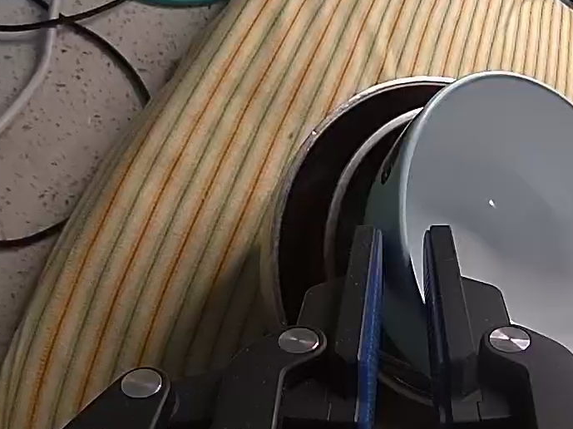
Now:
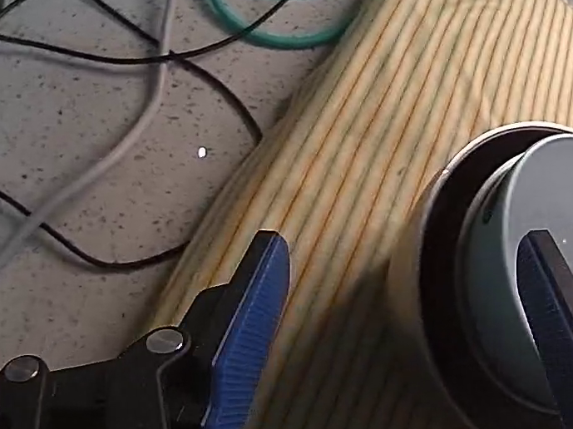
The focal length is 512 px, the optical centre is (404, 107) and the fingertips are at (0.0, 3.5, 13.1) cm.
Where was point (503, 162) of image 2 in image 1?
[389, 119]
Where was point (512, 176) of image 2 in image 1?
[413, 134]
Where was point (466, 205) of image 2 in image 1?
[341, 168]
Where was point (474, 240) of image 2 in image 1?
[369, 204]
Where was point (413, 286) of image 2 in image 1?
[273, 264]
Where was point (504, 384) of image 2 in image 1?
[389, 374]
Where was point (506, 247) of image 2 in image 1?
[404, 214]
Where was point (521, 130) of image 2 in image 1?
[410, 85]
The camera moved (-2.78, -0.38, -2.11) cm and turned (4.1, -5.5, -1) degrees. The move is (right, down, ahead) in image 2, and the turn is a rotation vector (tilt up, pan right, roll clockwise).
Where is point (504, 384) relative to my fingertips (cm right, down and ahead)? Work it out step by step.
Match in image 1: (389, 374)
Lens distortion: too large to triangulate
Estimated depth ~ 15.2 cm
Right of the camera ~ 3.4 cm
Down from the camera ~ 9.4 cm
From the fingertips = (right, down, depth) - fingertips = (3.4, 9.4, 15.2) - (0.0, 3.5, 13.1) = (3.4, 5.9, 2.1) cm
Would the fingertips close on that exact spot? no
